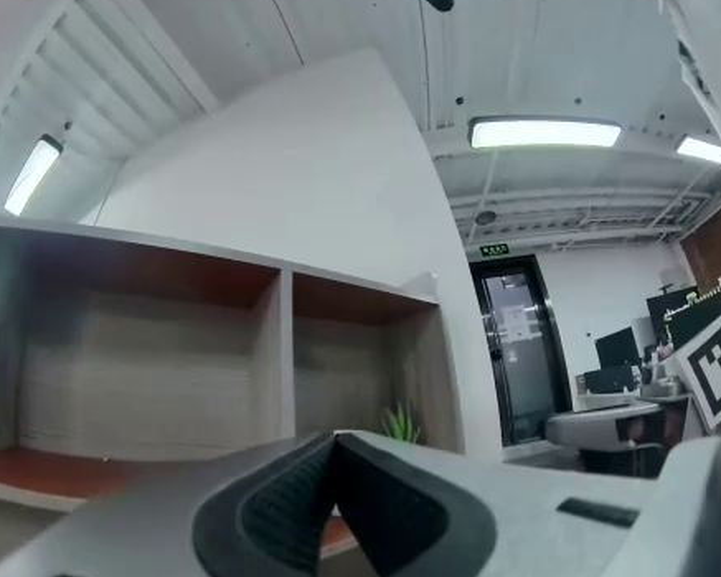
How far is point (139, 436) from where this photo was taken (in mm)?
190

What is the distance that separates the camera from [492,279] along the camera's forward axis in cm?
333.1

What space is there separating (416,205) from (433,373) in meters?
0.44

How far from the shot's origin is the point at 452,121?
1.68 meters

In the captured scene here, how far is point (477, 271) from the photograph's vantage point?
11.209 ft

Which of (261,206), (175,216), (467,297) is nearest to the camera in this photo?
(467,297)

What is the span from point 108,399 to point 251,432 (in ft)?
0.59

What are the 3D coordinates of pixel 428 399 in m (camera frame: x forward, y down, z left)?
(0.367, 0.175, -0.110)

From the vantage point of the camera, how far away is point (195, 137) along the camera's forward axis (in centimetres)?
110.5

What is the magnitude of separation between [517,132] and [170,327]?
1865 mm

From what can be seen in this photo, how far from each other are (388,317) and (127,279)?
376mm

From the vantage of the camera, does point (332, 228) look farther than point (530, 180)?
No

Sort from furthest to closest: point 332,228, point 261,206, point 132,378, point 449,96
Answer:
point 449,96 → point 261,206 → point 332,228 → point 132,378

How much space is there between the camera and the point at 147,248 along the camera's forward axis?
180 millimetres

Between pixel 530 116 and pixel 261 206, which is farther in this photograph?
pixel 530 116

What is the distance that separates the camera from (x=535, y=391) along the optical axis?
2.66 metres

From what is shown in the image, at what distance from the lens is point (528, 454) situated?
2222mm

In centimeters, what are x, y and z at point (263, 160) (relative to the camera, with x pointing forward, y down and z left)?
(84.9, -48.9, 35.4)

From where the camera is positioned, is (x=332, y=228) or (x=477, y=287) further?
(x=477, y=287)

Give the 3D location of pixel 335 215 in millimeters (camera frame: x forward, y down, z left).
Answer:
(673, -203, 66)

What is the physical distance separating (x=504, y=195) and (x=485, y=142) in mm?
1040

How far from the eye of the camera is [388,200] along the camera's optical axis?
26.02 inches

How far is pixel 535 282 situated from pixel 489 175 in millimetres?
2048
